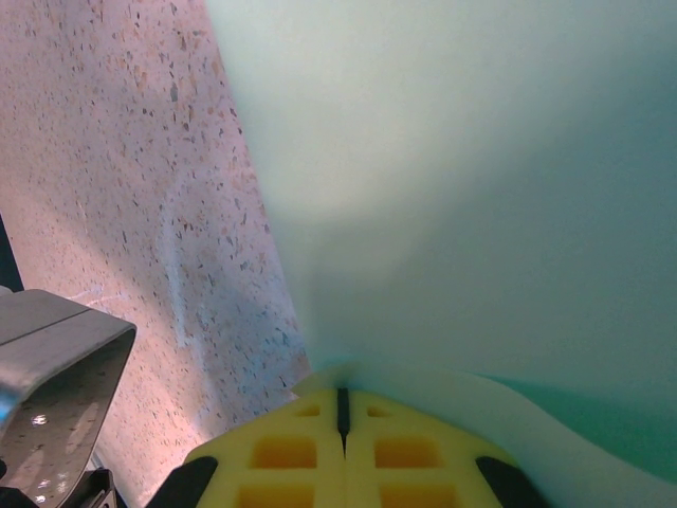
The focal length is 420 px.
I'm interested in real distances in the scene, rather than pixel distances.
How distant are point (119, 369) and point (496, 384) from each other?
0.078m

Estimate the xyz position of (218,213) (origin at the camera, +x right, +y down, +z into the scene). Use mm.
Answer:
(-33, -12, 114)

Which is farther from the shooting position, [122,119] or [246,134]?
[122,119]

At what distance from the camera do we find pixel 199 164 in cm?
11.4

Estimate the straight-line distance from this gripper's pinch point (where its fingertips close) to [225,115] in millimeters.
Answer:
75

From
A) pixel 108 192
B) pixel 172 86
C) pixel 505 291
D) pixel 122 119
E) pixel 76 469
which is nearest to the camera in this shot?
pixel 505 291

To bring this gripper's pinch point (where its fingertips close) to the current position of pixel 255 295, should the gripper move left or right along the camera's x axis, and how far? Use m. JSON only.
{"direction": "left", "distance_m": 0.024}

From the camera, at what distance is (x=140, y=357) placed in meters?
0.210

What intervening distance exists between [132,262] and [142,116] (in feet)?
0.232

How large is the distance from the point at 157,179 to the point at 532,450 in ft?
0.422

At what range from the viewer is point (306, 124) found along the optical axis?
0.080 meters

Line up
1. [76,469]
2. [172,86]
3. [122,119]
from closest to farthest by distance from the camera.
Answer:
[76,469], [172,86], [122,119]

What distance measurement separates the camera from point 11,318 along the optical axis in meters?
0.071

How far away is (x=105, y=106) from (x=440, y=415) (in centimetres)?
15.5

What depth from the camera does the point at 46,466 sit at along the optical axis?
7.6 centimetres

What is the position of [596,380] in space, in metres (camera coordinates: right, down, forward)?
(0.034, 0.016, 0.054)

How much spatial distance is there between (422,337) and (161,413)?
0.613 ft

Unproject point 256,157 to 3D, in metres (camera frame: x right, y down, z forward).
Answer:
(-0.019, -0.023, 0.094)

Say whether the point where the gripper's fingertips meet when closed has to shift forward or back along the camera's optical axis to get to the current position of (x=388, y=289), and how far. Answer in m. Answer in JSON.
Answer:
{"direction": "back", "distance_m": 0.017}

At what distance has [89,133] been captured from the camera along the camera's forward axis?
0.172m

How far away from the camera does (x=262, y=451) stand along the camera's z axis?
6.9cm

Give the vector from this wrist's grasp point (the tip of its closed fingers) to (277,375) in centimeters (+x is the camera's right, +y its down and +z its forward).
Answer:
(-1.9, -0.2, 2.2)

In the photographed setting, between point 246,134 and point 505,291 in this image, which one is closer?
point 505,291

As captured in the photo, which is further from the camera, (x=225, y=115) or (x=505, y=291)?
(x=225, y=115)

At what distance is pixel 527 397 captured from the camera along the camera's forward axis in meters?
0.062

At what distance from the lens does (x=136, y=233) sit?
0.164 meters
